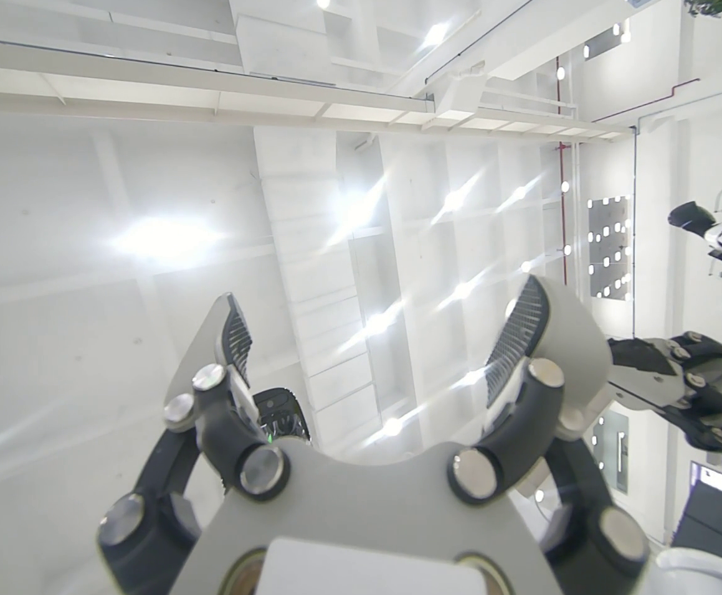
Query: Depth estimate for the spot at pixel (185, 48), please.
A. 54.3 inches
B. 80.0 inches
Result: B
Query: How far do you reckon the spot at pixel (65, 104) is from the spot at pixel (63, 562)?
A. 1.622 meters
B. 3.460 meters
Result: B
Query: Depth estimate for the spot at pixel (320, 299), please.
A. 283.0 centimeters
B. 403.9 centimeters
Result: A
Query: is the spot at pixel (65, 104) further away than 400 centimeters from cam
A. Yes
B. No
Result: B
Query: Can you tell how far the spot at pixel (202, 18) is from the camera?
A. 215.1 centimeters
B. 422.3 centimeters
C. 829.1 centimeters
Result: A
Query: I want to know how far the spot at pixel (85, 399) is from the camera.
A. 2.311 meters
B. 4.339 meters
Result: A
